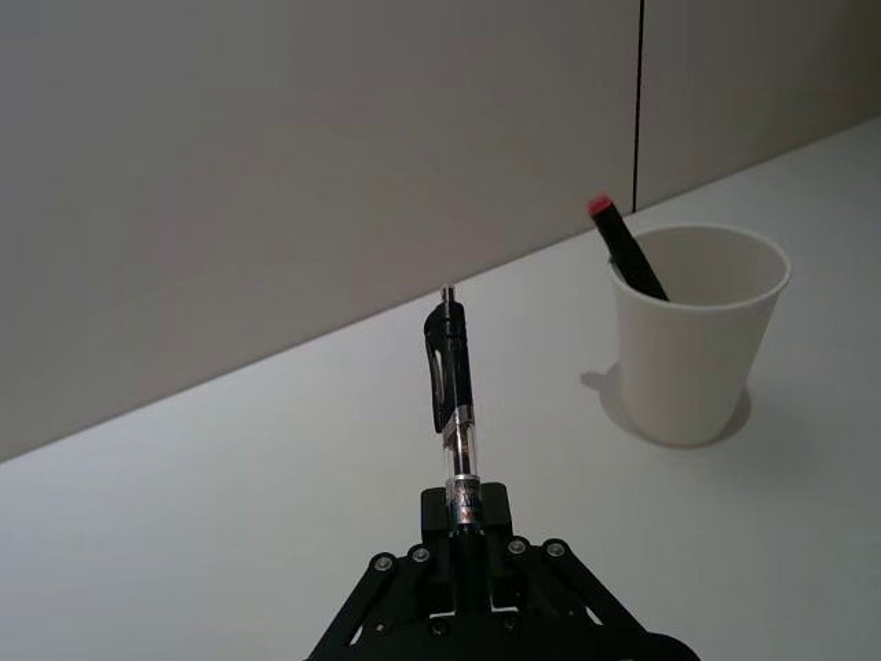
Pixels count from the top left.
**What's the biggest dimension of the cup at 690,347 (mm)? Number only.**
127

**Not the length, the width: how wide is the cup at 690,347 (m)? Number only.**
0.074

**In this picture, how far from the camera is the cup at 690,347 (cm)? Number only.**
26.8

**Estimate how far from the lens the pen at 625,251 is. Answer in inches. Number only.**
11.2

